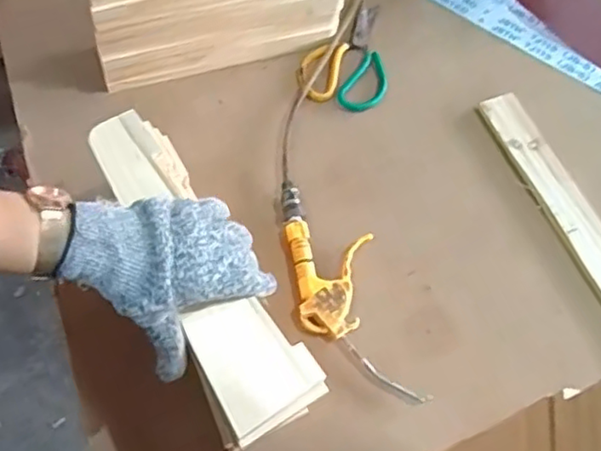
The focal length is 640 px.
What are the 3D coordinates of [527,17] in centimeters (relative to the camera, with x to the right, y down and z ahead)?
(33.0, -30.3, 93.1)

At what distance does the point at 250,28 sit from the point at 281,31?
0.05 meters

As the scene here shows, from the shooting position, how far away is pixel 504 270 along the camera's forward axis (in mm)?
703

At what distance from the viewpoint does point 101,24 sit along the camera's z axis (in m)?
0.70

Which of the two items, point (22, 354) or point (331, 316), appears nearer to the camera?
point (331, 316)

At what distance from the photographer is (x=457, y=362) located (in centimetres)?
65.7

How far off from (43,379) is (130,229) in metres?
1.08

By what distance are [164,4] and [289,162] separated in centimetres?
22.6

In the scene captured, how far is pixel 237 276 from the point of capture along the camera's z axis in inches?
19.76

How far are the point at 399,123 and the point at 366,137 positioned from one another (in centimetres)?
4.9

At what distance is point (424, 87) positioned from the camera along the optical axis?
850mm

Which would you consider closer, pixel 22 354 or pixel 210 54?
pixel 210 54

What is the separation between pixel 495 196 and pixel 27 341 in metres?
1.09

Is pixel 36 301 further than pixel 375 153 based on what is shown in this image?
Yes

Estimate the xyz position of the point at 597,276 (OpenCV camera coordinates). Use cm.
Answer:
(33.1, 5.7, 71.5)

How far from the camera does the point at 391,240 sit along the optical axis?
730mm

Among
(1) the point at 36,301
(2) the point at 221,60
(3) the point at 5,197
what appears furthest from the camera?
(1) the point at 36,301

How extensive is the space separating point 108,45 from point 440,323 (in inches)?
19.14

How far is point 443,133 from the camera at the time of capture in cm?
81.2

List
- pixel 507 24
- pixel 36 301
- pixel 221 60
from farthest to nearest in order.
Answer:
pixel 36 301, pixel 507 24, pixel 221 60

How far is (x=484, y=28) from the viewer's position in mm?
916

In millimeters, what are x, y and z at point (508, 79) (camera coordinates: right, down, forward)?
(276, -193, 847)

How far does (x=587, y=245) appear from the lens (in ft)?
2.43
